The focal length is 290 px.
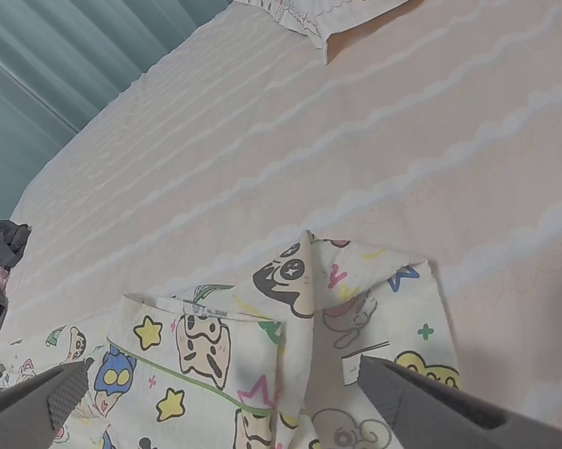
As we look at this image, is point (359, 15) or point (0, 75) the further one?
point (0, 75)

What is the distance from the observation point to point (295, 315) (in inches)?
5.07

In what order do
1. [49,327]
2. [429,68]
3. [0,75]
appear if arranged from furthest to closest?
[0,75] → [49,327] → [429,68]

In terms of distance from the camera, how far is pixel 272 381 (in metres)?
0.118

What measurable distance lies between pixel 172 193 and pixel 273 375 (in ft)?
0.908

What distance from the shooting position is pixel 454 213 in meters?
0.172

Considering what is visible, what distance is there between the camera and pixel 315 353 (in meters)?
0.165

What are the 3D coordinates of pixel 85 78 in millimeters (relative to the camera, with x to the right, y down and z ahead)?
(-1031, -818, 1234)

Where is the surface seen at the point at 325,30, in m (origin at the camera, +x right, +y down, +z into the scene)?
(0.062, -0.232, 0.316)

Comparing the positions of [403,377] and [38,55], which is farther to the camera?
[38,55]

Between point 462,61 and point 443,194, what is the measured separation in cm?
15.8

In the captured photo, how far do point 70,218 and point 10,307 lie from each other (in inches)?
9.69

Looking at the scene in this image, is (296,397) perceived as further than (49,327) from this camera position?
No

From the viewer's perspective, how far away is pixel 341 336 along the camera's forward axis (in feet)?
0.536

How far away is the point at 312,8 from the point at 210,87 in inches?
9.49

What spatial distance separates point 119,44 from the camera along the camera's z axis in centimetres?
118.2

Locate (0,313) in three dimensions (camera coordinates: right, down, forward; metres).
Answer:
(-0.623, 0.212, 0.444)

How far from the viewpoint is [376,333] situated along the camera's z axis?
0.156 m

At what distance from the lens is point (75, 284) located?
0.341 metres

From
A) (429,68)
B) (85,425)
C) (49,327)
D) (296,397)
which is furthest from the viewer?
(49,327)

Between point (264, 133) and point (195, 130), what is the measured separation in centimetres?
15.2

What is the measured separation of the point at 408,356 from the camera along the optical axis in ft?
0.458

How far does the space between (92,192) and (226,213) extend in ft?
1.349
